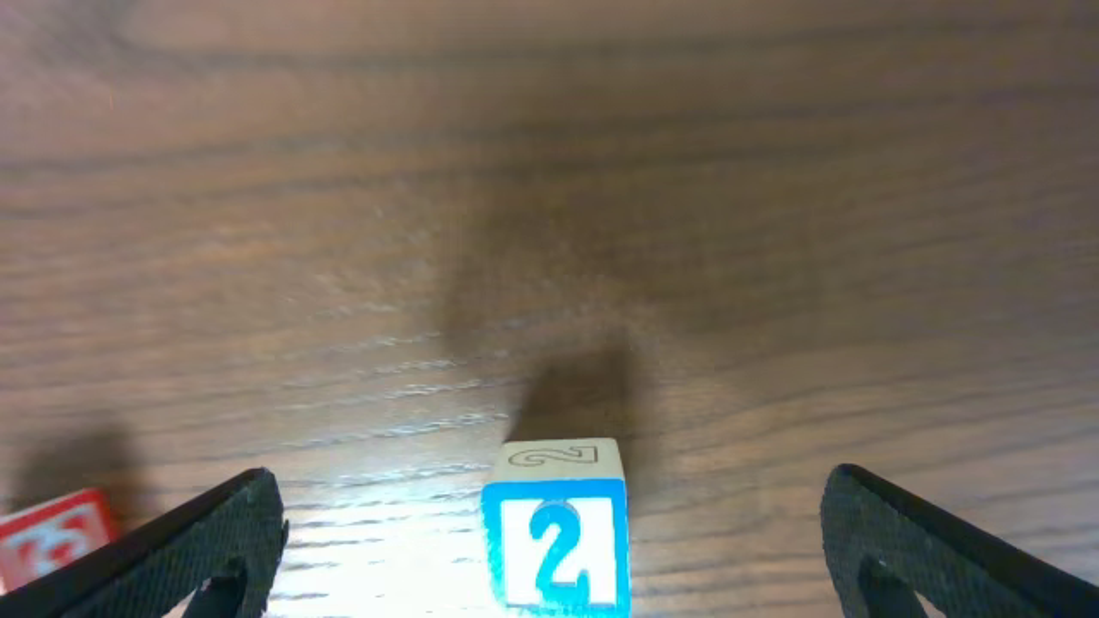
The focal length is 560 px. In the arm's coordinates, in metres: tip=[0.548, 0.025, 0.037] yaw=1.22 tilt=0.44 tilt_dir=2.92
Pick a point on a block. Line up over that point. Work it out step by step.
Block: at (555, 490)
Going straight down, the gripper lands at: (548, 482)
Gap right in the picture ≈ 0.002 m
Gap up in the picture ≈ -0.002 m
Picture right, in the arm's axes = (cos(yaw), sin(yaw)) = (cos(1.22), sin(1.22)) = (0.344, 0.939)
Picture up, in the arm's axes = (-sin(yaw), cos(yaw)) = (-0.939, 0.344)
Move = gap right · picture right + gap up · picture up = 0.002 · (0.344, 0.939) + (-0.002) · (-0.939, 0.344) = (0.003, 0.001) m
New position = tip + move = (0.548, 0.025) + (0.003, 0.001) = (0.551, 0.026) m
Distance to move = √(0.003² + 0.001²) = 0.003 m
Already lined up (within 0.02 m)? 0.003 < 0.02, so yes
